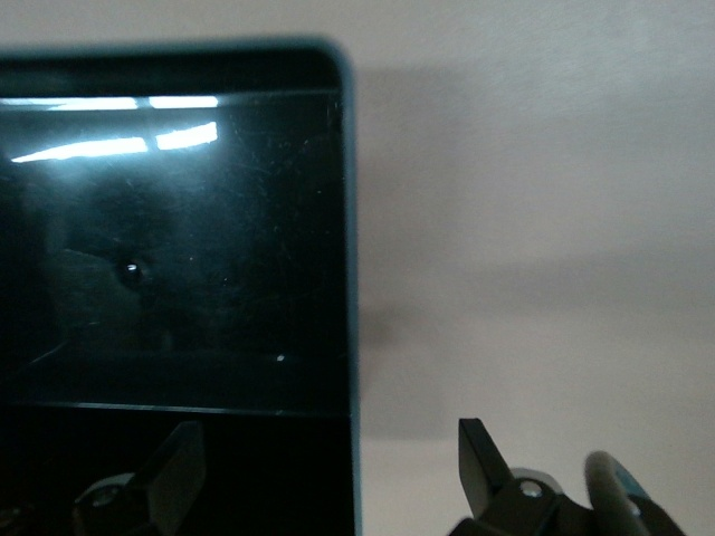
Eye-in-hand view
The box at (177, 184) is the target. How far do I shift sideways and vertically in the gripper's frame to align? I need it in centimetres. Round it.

Shift 10 centimetres to the left and 10 centimetres up.

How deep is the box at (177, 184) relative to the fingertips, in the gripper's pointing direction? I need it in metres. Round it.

0.11 metres or so.

